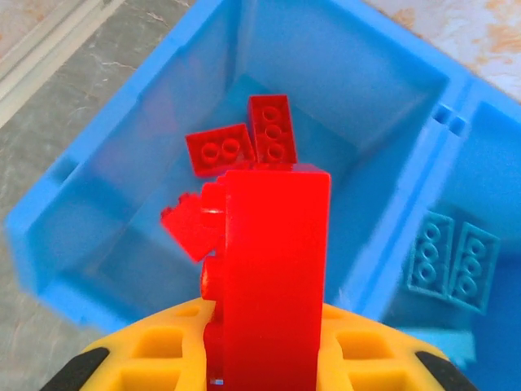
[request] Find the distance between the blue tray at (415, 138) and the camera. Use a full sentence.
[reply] In this image, the depth of the blue tray at (415, 138) is roughly 175 mm.
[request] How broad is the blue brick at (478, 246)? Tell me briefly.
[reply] Measured across, the blue brick at (478, 246) comes to 33 mm.
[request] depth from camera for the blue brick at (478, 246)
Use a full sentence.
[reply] The distance from the camera to the blue brick at (478, 246) comes out to 259 mm.
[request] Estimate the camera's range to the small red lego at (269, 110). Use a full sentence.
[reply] The photo places the small red lego at (269, 110) at a depth of 256 mm.
